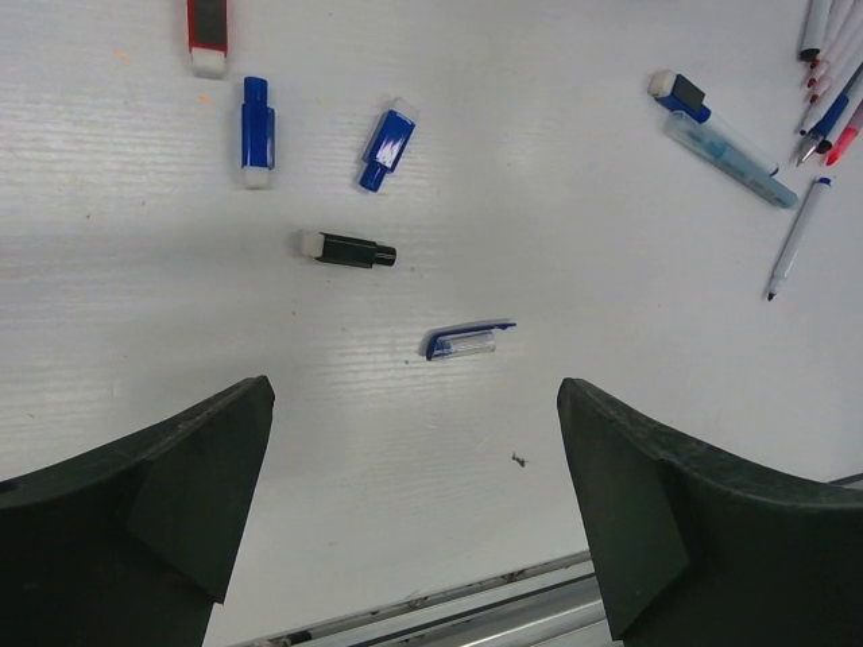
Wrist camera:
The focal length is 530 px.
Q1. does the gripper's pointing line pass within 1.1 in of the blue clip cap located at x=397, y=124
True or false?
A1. True.

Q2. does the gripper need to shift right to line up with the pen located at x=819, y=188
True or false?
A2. True.

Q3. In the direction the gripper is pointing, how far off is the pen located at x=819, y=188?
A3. 8.2 in.

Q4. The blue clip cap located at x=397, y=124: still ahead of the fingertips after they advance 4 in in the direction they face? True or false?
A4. True.

